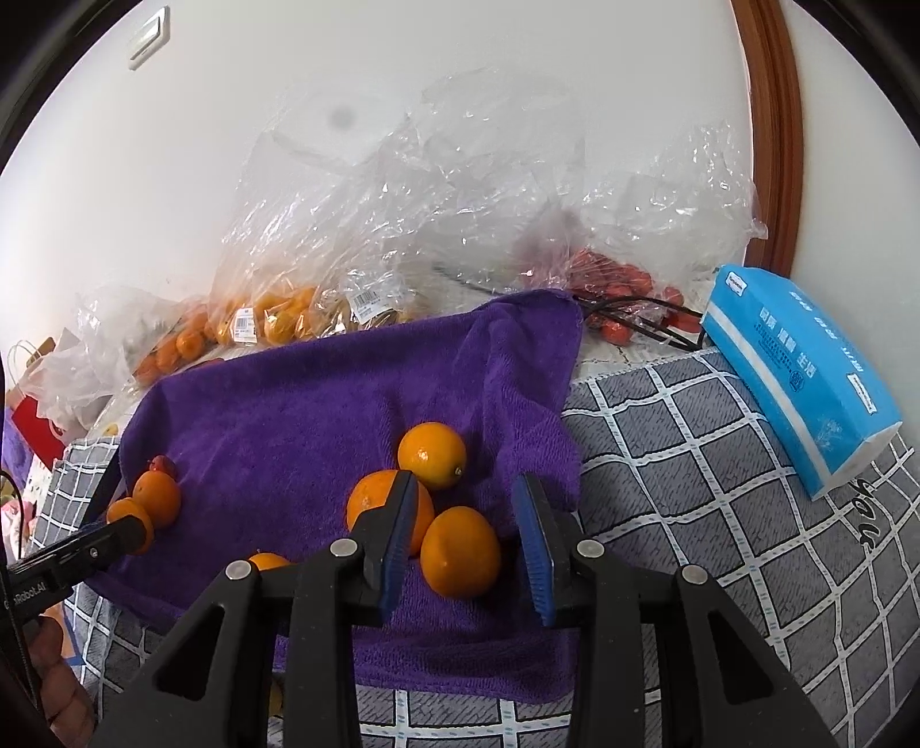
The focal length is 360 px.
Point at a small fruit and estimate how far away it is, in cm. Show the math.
Position in the image: (432, 450)
Edge pixels: (406, 434), (462, 474)
Apparent size = √((462 - 406)² + (474 - 434)²) = 69 px
Real size ≈ 3.3 cm
Distance from the camera = focal length × real size / apparent size = 360 × 3.3 / 69 = 17.2 cm
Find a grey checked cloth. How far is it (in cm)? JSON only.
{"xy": [688, 476], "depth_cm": 15.6}
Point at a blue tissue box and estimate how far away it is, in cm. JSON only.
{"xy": [752, 305], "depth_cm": 16.2}
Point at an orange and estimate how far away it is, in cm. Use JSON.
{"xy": [461, 554], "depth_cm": 11.9}
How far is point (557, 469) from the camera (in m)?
0.128
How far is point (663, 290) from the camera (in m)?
0.260
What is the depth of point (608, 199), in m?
0.304
